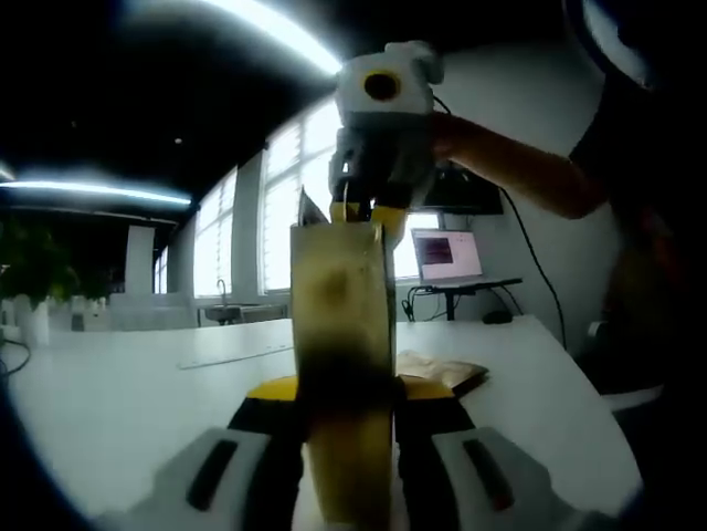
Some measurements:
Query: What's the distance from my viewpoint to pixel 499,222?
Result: 113.1 cm
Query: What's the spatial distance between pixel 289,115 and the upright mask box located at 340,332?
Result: 327.6 cm
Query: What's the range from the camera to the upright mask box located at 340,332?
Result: 8.7 cm
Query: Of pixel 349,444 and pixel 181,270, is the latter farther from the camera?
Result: Yes
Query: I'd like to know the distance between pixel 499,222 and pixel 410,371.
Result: 119.2 cm
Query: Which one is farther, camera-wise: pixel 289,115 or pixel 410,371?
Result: Pixel 289,115
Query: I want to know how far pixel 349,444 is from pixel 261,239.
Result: 284.6 cm
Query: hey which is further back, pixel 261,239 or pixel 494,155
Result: Pixel 261,239
